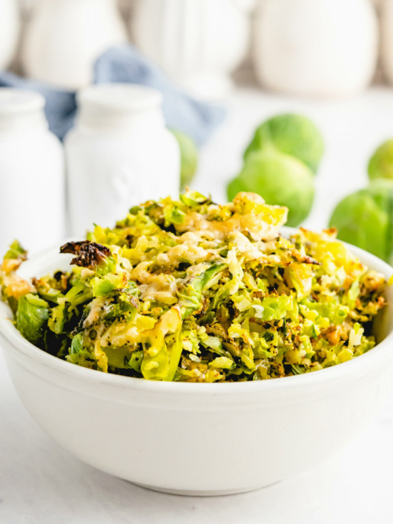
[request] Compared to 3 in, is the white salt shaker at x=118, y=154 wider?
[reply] no
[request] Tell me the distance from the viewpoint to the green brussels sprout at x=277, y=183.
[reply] 18.1 in
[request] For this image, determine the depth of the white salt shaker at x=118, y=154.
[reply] 17.6 in
